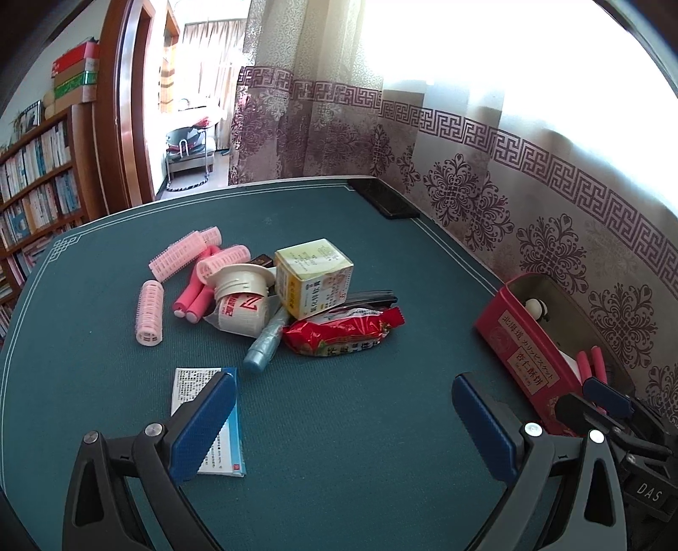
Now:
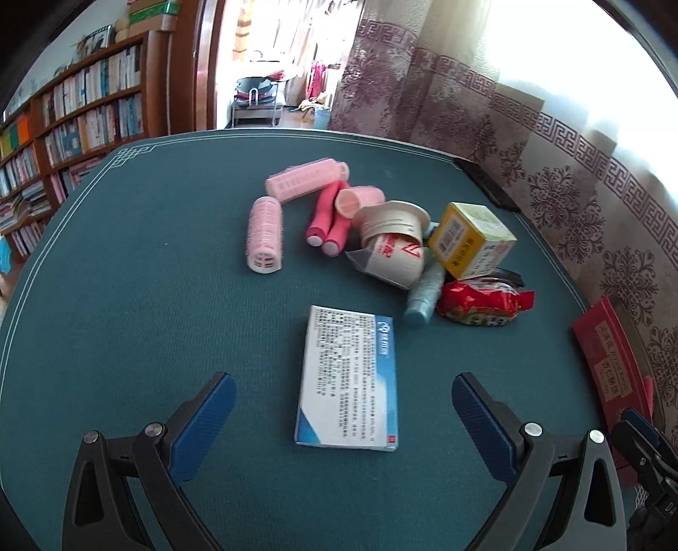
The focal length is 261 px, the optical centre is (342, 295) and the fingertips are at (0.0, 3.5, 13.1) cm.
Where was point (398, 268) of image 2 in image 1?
[241, 323]
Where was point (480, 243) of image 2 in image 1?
[299, 285]
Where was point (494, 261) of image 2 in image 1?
[337, 291]
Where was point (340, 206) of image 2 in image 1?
[201, 276]
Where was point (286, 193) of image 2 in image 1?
[163, 273]
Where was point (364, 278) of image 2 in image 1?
[226, 334]
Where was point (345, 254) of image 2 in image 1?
[204, 319]
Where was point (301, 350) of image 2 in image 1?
[170, 404]
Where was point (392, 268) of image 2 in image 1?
[237, 323]
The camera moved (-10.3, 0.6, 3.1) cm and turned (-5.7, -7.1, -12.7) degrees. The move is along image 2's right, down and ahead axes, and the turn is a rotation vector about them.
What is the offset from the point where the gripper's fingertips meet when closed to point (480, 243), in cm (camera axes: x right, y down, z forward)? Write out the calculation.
Match in image 1: (299, 285)
Lens distortion: too large to triangulate
Estimated depth ≈ 16.7 cm
Right of the camera ≈ 10.0 cm
Down from the camera ≈ -3.7 cm
From the fingertips = (right, down, depth) - fingertips = (10.0, -3.7, 16.7) - (0.0, 3.5, 13.1) = (10.0, -7.2, 3.6) cm
Would the fingertips close on that exact spot? no
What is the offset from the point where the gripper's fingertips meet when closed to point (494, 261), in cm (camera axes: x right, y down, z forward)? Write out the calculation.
Match in image 1: (337, 291)
Lens distortion: too large to triangulate
Estimated depth ≈ 19.4 cm
Right of the camera ≈ 13.0 cm
Down from the camera ≈ -2.9 cm
From the fingertips = (right, down, depth) - fingertips = (13.0, -2.9, 19.4) - (0.0, 3.5, 13.1) = (13.0, -6.4, 6.3) cm
Would the fingertips close on that exact spot? no
